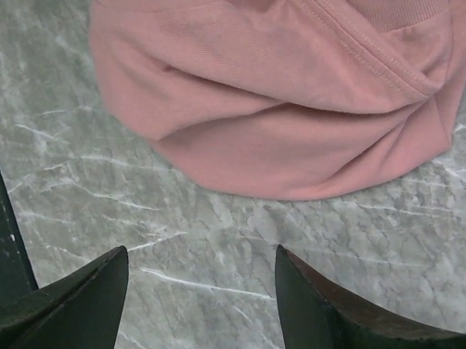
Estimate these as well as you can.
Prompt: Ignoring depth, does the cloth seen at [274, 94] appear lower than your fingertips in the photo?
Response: No

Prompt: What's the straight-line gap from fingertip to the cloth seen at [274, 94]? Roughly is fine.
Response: About 9 centimeters

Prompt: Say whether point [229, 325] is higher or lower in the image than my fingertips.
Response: Lower

